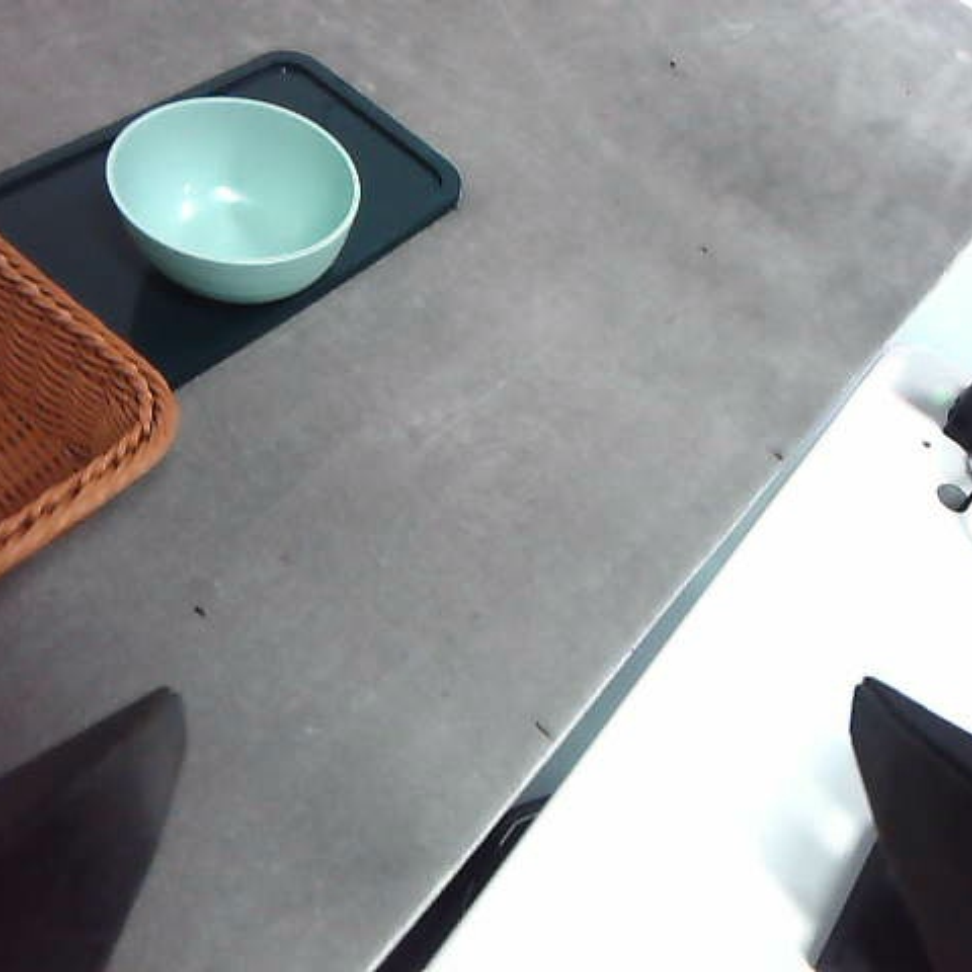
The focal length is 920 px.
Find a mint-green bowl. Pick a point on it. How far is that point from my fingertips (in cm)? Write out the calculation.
Where the fingertips would meet: pixel (528, 708), depth ≈ 12.3 cm
Mint-green bowl: pixel (233, 191), depth ≈ 52.3 cm
Forward = object depth - fingertip depth = 52.3 - 12.3 = 40.0 cm
Right of the fingertips ≈ -16.4 cm
Down from the fingertips ≈ -19.8 cm
Total distance = √(forward² + right² + down²) = √(40.0² + (-16.4)² + (-19.8)²) = 47.5 cm
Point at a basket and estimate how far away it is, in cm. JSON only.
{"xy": [49, 410], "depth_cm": 41.2}
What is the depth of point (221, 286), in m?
0.452
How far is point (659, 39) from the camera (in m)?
0.728
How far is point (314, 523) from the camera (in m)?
0.435
